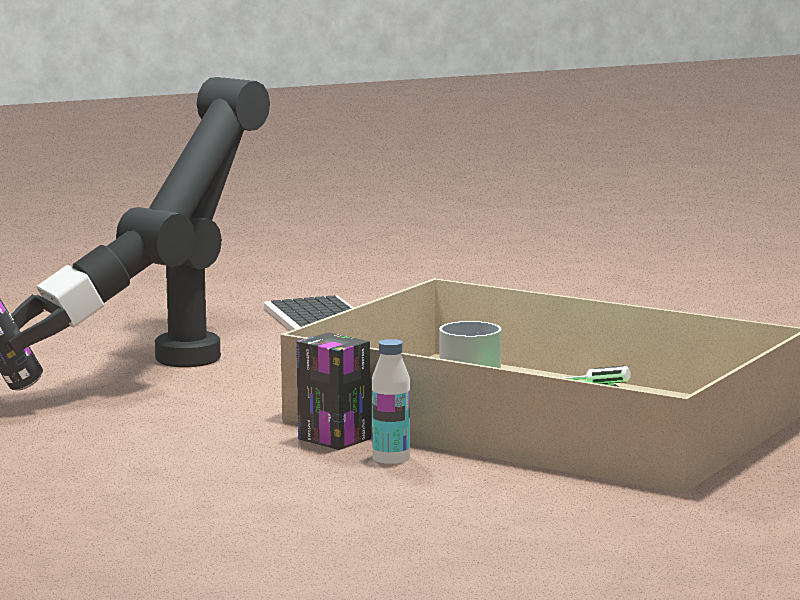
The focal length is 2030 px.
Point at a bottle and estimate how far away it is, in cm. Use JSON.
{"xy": [390, 405], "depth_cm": 256.5}
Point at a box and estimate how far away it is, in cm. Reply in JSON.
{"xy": [333, 390], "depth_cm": 262.6}
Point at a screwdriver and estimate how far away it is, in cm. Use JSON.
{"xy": [605, 375], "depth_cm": 279.9}
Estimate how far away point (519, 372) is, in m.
2.56
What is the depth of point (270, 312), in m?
3.35
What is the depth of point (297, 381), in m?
2.67
